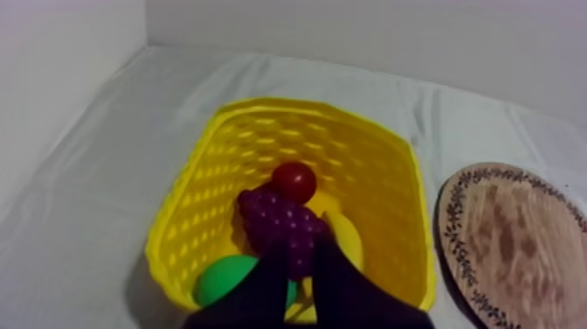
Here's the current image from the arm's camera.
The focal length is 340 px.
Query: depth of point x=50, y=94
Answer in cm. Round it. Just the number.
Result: 38
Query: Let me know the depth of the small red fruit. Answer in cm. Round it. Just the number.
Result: 34
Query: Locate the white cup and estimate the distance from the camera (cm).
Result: White cup not found.
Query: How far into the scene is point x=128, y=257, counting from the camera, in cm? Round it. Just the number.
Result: 30
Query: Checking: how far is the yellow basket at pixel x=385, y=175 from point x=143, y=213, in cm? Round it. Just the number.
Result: 26
